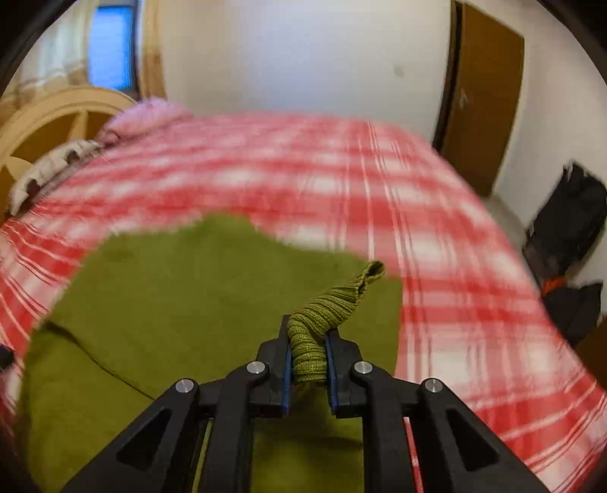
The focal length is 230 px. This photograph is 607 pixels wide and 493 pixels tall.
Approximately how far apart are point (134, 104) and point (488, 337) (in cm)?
213.4

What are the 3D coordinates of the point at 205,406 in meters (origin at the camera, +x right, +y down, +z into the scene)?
(-0.034, 0.049, 0.062)

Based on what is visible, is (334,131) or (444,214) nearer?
(444,214)

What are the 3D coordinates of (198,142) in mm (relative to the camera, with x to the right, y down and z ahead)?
(-381, -422, 684)

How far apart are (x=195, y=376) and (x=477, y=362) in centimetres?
25.8

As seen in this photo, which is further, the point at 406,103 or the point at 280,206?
the point at 406,103

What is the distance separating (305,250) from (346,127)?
83.1 cm

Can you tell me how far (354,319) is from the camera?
0.638 feet

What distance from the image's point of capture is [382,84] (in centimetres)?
151.1

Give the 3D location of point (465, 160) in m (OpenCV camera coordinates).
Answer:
(1.539, -0.969, 1.714)

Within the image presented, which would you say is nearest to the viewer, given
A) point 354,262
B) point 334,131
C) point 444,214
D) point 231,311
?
point 231,311

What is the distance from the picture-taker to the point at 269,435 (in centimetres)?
13.1

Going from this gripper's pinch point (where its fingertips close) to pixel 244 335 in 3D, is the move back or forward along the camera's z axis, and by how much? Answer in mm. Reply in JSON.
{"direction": "forward", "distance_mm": 53}

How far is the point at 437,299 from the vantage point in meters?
0.232

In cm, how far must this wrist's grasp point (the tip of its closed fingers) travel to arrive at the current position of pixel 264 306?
8.5

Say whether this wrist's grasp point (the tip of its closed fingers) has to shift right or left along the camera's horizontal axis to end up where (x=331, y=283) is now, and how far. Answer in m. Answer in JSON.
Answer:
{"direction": "right", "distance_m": 0.023}

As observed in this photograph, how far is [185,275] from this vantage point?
22.8cm

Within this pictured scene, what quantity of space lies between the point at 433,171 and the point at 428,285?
0.452 meters

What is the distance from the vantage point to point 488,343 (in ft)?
0.604

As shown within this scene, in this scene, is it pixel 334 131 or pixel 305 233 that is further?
pixel 334 131

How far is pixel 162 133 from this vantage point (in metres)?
0.908

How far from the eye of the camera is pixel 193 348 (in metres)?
0.168

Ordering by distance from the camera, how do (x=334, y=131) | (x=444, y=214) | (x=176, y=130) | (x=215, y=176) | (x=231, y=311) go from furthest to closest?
(x=176, y=130) > (x=334, y=131) > (x=215, y=176) > (x=444, y=214) > (x=231, y=311)

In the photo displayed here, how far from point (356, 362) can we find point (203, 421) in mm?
61

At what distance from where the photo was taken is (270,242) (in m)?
0.274

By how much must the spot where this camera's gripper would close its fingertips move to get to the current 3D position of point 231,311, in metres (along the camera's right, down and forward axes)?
(-0.068, 0.008, 0.070)

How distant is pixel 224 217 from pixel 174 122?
1.317 metres
